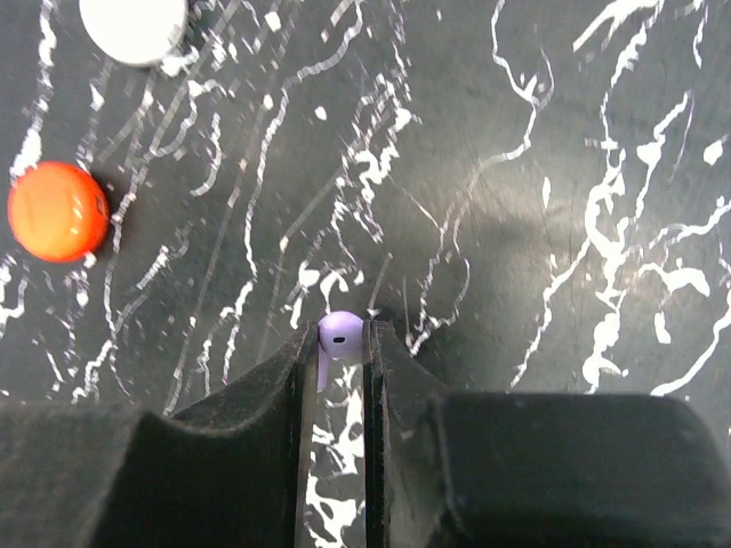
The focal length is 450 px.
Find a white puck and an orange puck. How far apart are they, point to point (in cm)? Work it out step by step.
White puck: at (135, 31), depth ~ 20.3 cm
Orange puck: at (57, 202), depth ~ 21.5 cm
Gap in the image plane ~ 8.8 cm
Depth gap = 21.5 - 20.3 = 1.2 cm
Distance = sqrt(gap in the image plane**2 + depth gap**2) = sqrt(8.8**2 + 1.2**2) = 8.9 cm
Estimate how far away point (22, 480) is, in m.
0.029
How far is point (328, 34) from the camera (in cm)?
19.8
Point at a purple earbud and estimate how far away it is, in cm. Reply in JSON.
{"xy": [340, 328], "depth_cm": 14.5}
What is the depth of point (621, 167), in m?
0.173
